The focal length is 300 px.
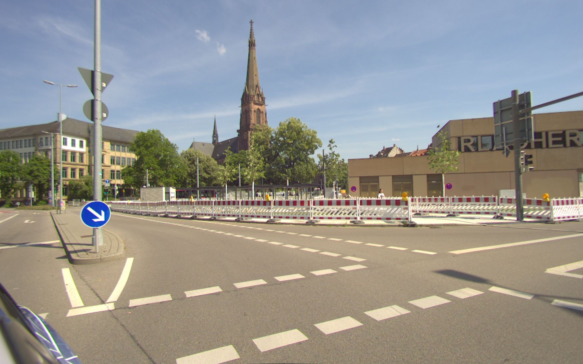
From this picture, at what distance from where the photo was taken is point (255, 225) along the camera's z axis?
46.4 feet

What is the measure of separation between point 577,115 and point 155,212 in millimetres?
34610

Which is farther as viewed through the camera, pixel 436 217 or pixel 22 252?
pixel 436 217

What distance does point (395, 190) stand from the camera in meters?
28.6

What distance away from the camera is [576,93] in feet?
41.1

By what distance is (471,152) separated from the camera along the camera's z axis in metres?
26.6

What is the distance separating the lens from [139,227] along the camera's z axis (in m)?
13.8

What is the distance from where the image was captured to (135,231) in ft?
38.7

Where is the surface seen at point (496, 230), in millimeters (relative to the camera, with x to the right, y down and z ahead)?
(7179, 1657, 10406)

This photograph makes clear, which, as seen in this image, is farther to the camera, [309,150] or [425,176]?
[309,150]

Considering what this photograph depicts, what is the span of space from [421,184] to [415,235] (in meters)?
20.1

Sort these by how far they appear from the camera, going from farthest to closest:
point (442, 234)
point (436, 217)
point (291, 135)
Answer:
point (291, 135) → point (436, 217) → point (442, 234)

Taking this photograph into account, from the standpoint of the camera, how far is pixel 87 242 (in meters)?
8.23

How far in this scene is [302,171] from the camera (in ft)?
244

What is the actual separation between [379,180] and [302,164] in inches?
1880

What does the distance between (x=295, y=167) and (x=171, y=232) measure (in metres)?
63.6

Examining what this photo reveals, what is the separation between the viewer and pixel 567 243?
7600mm

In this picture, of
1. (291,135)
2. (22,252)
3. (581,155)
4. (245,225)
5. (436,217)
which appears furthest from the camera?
(291,135)

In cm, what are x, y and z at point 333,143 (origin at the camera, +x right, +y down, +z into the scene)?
(356, -284, 2332)

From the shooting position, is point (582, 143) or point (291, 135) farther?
point (291, 135)

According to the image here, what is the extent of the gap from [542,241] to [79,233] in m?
14.2

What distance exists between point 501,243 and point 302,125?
70.3 metres

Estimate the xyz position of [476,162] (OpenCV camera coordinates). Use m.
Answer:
(16.55, -1.60, 26.42)
